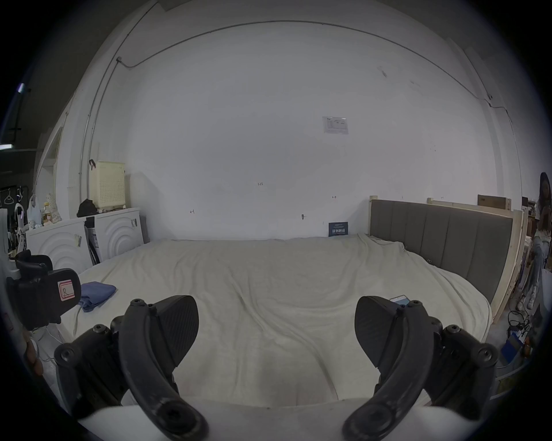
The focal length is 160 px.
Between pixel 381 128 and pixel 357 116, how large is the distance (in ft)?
0.860

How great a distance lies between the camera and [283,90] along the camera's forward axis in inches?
46.19

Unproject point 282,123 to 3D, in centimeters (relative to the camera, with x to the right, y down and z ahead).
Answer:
(5.3, -82.6, 122.8)

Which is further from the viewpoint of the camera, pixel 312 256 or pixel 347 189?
pixel 347 189

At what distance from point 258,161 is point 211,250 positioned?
30.97 inches

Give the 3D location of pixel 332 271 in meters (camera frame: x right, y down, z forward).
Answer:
(0.258, 0.229, 0.693)

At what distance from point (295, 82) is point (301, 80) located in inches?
2.70

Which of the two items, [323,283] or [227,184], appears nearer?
[323,283]

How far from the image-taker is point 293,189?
4.294 feet

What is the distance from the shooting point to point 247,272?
0.730 meters

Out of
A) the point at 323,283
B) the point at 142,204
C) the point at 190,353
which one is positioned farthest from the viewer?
the point at 142,204

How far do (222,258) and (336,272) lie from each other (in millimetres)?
628

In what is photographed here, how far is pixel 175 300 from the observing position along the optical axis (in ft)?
0.245

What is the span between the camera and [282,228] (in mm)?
1352

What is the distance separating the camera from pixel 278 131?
48.91 inches

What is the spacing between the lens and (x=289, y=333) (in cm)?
37.2

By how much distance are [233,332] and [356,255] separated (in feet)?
2.397

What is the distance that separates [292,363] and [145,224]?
1.860m

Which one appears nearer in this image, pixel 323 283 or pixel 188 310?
pixel 188 310

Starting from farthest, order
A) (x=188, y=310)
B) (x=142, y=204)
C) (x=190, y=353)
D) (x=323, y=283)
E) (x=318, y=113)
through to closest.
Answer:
(x=142, y=204), (x=318, y=113), (x=323, y=283), (x=190, y=353), (x=188, y=310)

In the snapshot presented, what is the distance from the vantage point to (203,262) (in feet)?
2.736

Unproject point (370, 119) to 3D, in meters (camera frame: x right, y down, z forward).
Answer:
(0.882, -0.952, 1.173)

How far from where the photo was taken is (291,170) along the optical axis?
128.8 centimetres
